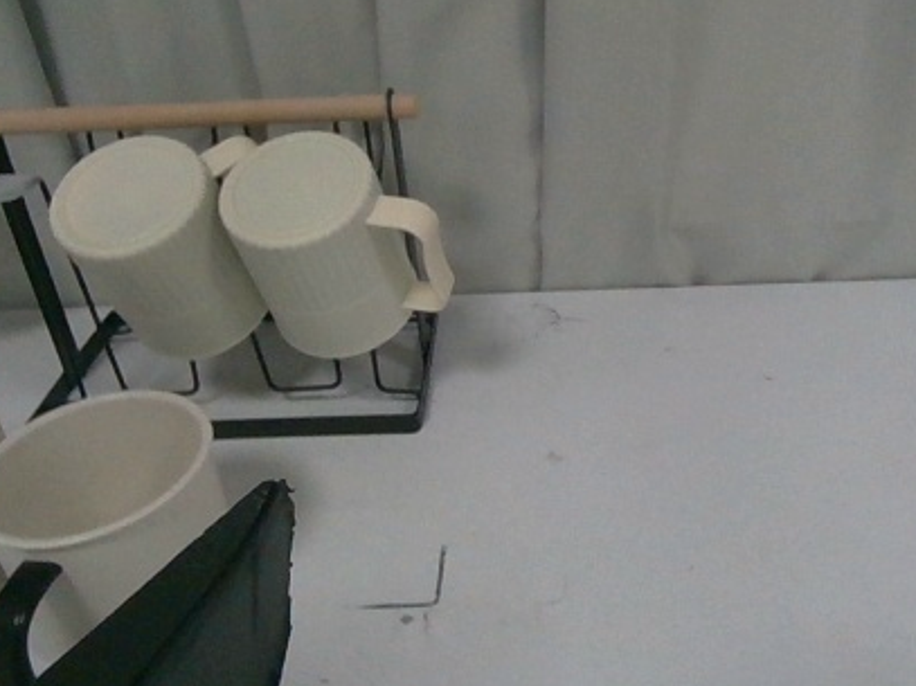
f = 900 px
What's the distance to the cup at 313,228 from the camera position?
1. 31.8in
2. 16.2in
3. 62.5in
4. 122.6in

2

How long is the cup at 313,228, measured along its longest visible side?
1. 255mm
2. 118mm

2

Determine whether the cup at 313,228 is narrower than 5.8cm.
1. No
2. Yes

1

